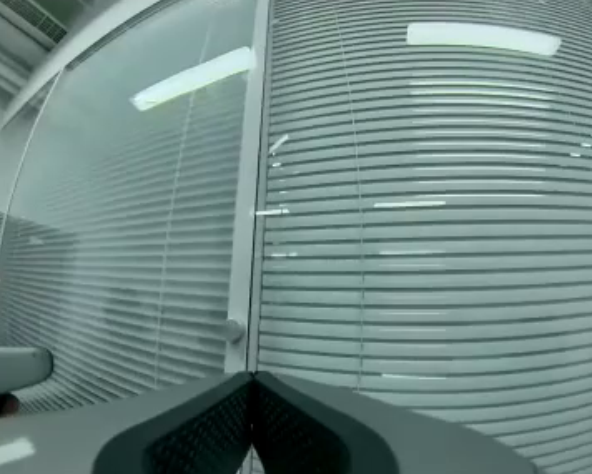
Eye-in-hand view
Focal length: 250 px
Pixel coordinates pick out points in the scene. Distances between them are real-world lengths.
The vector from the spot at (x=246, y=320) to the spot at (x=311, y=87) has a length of 41.5 centimetres.
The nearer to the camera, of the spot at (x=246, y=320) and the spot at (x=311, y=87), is the spot at (x=246, y=320).
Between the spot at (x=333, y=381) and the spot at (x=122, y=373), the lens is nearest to the spot at (x=333, y=381).
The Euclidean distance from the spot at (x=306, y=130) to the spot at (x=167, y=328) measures 42.0 centimetres.
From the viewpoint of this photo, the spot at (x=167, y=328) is 38.7 centimetres away.
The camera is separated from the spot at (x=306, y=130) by 41.1 centimetres.
